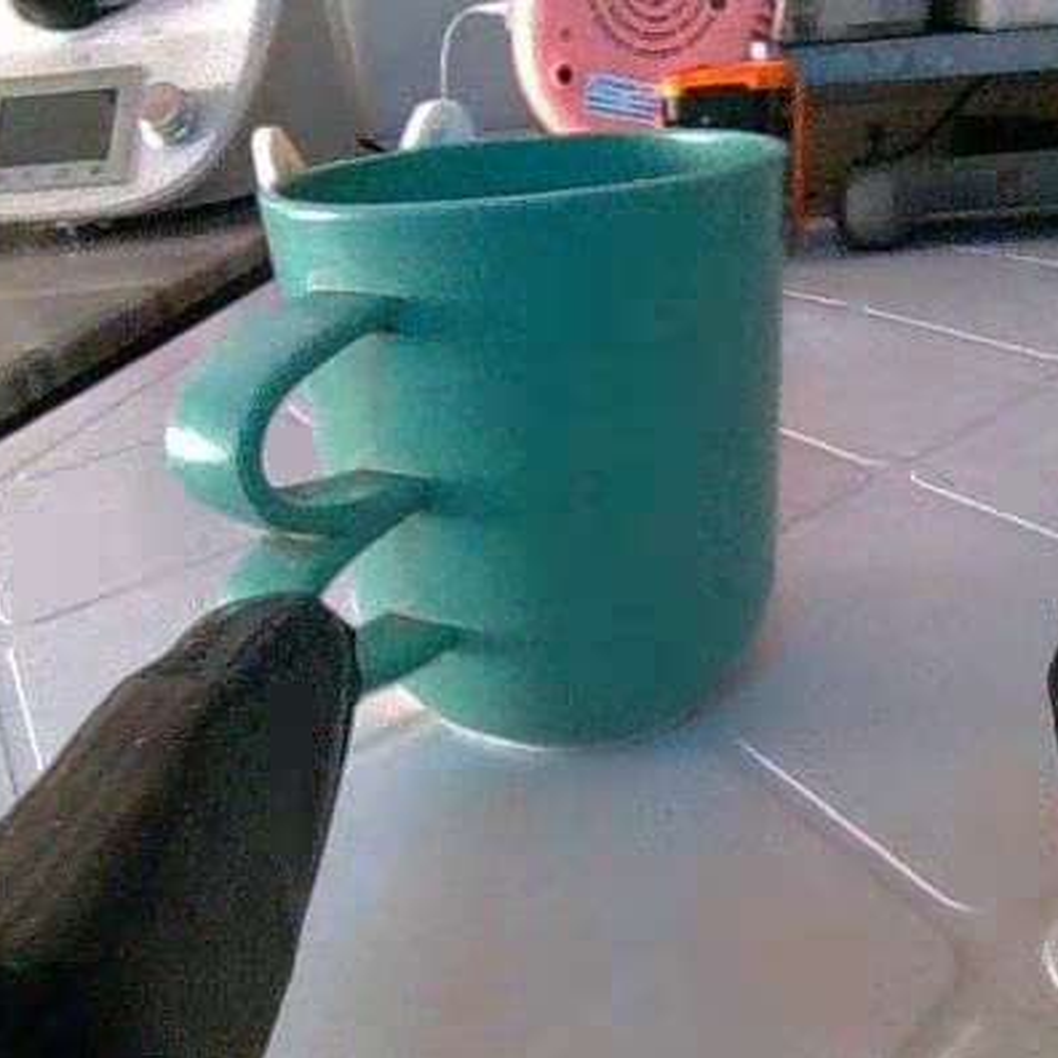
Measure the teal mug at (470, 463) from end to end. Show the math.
Actual size ≈ 10.4 cm
Edge pixels: (464, 725), (479, 146)
Size in the image = sqrt((479 - 464)^2 + (725 - 146)^2) = 579 px
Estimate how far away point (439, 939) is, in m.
0.153
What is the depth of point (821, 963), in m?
0.145
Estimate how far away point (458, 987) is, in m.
0.145
